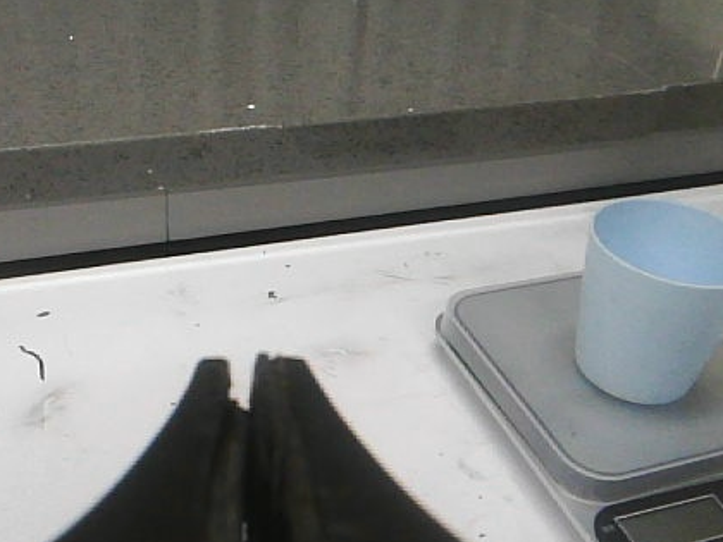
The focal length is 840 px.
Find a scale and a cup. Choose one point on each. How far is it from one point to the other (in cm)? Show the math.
Scale: pixel (680, 492), depth: about 39.5 cm
Cup: pixel (670, 257), depth: about 42.2 cm
Offset across the image: about 10.9 cm
Depth offset = 42.2 - 39.5 = 2.7 cm
Total distance = sqrt(offset across the image^2 + depth offset^2) = sqrt(10.9^2 + 2.7^2) = 11.2 cm
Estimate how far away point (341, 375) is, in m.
0.49
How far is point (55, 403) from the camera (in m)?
0.47
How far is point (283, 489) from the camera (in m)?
0.09
